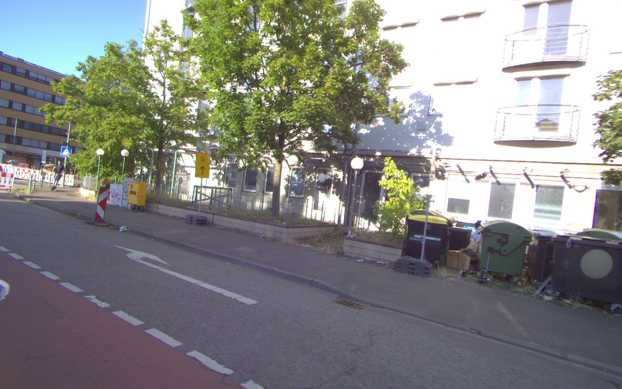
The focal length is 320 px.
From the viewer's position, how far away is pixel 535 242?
7699 mm

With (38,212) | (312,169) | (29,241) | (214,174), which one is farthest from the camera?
(214,174)

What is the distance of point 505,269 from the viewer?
303 inches

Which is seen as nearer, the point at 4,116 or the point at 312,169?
the point at 312,169

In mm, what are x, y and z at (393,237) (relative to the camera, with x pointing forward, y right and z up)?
(10741, 2742, -1382)

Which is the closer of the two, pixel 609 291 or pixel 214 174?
pixel 609 291

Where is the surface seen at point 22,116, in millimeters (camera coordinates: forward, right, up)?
(57042, -50343, 13066)

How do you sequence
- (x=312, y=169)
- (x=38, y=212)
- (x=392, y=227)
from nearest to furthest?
(x=392, y=227)
(x=38, y=212)
(x=312, y=169)

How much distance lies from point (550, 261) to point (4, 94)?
76.0 meters

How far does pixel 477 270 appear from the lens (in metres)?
8.70

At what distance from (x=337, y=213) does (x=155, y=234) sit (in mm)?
8704

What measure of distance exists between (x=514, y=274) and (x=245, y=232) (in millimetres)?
8045

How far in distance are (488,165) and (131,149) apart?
1909 centimetres

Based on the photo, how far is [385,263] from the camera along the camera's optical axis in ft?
28.0

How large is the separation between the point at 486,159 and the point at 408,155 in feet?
10.2

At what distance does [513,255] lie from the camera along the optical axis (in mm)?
7621

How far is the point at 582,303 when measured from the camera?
661 cm

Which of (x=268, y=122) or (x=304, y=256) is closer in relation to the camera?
(x=304, y=256)

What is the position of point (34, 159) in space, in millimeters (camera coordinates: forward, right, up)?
(59632, -50674, 6228)

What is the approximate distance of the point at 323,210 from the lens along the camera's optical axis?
43.3 ft

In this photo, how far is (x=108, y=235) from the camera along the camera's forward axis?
896cm

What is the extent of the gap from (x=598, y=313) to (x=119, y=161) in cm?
2203

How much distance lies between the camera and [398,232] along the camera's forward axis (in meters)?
10.9
